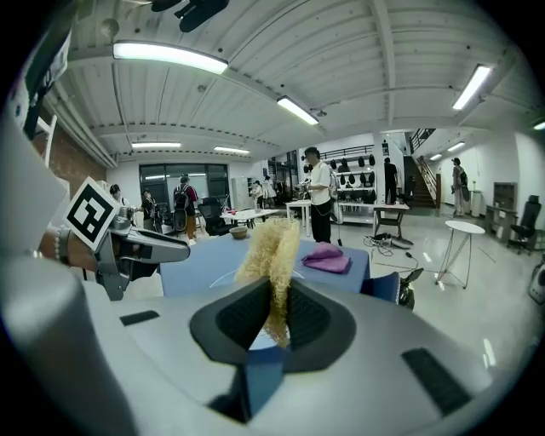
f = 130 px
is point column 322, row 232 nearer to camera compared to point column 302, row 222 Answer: yes
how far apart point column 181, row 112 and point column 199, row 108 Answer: Estimated: 0.38 m.
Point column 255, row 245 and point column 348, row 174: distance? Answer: It comes to 3.42 m.
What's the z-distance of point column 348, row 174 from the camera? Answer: 2.87 m, roughly.
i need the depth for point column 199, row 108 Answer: Roughly 1.83 m.
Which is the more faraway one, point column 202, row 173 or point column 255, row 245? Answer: Farther: point column 202, row 173
